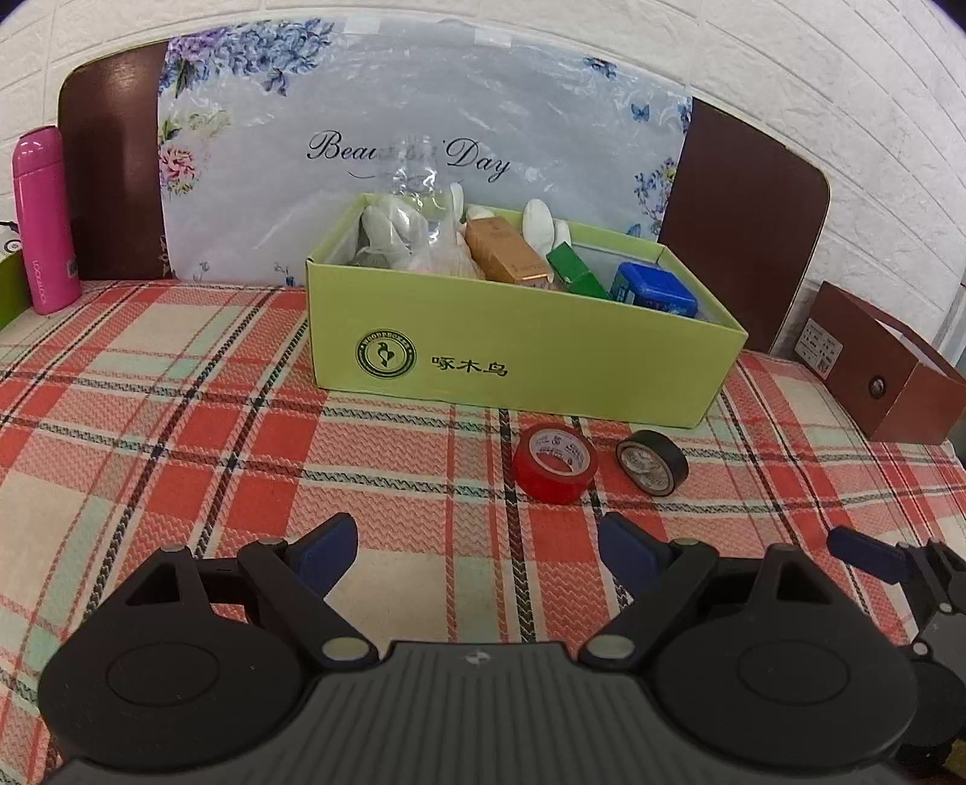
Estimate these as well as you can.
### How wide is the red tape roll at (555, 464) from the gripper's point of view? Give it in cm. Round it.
4 cm.

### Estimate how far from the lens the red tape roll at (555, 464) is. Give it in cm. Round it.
24 cm.

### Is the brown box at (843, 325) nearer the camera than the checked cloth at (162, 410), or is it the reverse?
The checked cloth.

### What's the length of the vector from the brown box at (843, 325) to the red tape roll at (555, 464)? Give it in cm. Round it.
44 cm.

